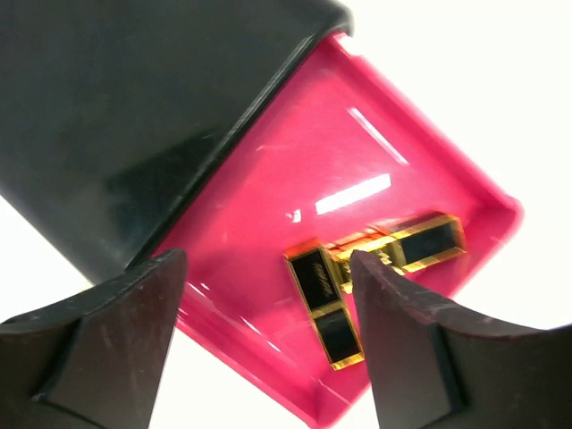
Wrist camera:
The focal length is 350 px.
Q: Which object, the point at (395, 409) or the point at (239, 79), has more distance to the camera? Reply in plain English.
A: Of the point at (395, 409) and the point at (239, 79), the more distant from the viewpoint is the point at (239, 79).
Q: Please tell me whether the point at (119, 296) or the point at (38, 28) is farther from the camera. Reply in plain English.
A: As for the point at (119, 296) and the point at (38, 28), the farther away is the point at (38, 28).
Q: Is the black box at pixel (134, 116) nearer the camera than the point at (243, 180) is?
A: Yes
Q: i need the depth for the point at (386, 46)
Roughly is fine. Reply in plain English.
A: From the viewpoint of this photo, the point at (386, 46) is 9 inches away.
